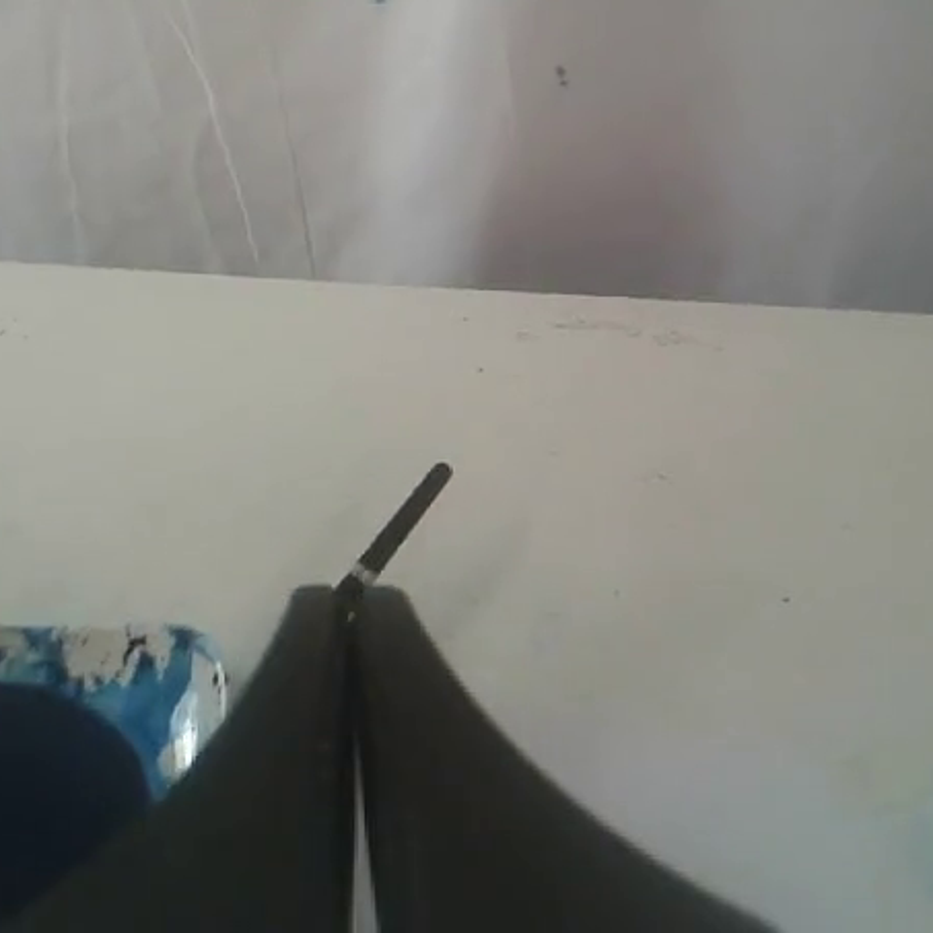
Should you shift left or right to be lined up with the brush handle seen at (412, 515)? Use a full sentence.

Horizontally, the brush handle seen at (412, 515) is offset from the gripper to the right.

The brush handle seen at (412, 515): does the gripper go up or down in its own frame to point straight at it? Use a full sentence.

For pointing at the brush handle seen at (412, 515), the required vertical shift in the tool frame is down.

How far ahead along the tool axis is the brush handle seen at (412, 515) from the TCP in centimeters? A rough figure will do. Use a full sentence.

For the fingertips to be even with the brush handle seen at (412, 515), the arm must advance 24 cm.

